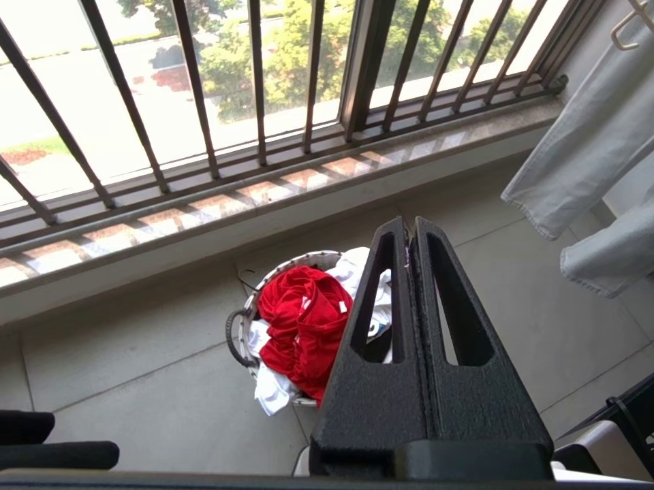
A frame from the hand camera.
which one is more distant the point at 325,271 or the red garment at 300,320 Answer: The point at 325,271.
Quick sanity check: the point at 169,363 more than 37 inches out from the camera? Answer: yes
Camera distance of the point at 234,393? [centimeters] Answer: Looks like 130.3 centimeters.
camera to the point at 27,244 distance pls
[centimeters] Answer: 112.0 centimeters from the camera.
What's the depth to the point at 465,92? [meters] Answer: Close to 1.341 meters.
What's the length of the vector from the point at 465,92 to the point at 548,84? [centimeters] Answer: ~40.1 centimeters
